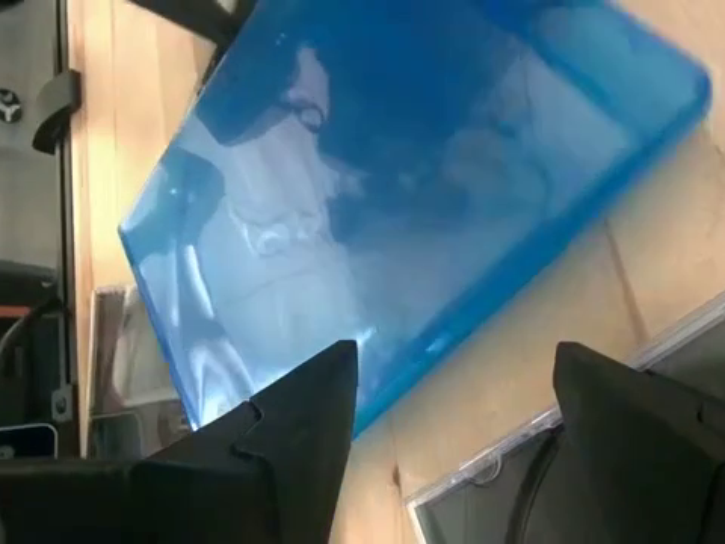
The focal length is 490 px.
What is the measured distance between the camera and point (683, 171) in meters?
0.10

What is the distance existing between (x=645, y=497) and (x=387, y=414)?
8.4 centimetres

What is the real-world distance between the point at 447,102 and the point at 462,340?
64mm

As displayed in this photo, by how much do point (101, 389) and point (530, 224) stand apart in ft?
0.71

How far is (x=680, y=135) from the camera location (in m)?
0.10

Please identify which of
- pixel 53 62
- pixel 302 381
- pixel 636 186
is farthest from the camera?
pixel 53 62

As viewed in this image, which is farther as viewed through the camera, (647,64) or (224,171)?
(224,171)

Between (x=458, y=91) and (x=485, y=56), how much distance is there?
0.01 metres

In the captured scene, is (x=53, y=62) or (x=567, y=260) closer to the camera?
(x=567, y=260)

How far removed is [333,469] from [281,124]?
0.12m

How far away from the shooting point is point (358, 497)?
0.484 feet

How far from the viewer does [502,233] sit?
0.394 feet

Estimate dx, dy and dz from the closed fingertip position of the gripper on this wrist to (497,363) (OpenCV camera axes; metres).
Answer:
(0.013, 0.004, 0.017)

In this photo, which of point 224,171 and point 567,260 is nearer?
point 567,260

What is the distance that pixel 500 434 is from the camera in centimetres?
12.2

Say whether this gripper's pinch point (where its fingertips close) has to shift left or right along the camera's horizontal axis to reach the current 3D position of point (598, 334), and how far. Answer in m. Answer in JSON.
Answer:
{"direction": "right", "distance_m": 0.033}

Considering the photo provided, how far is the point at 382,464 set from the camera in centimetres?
14.3

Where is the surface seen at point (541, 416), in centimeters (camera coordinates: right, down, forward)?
(4.4, 3.5, 11.5)

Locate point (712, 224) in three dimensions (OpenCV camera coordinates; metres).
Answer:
(0.074, -0.010, 0.096)

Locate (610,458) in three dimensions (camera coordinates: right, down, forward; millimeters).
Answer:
(42, 32, 79)

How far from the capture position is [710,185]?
9.7cm

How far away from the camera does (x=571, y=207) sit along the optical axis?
0.362ft

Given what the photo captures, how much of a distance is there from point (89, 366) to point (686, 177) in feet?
0.88

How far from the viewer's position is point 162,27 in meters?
0.26

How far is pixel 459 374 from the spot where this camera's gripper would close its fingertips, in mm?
25

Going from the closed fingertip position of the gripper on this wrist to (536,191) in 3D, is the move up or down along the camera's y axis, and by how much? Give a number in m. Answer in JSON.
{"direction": "up", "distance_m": 0.039}

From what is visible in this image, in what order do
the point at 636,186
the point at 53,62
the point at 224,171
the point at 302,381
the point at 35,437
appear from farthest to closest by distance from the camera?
the point at 53,62 → the point at 35,437 → the point at 224,171 → the point at 636,186 → the point at 302,381
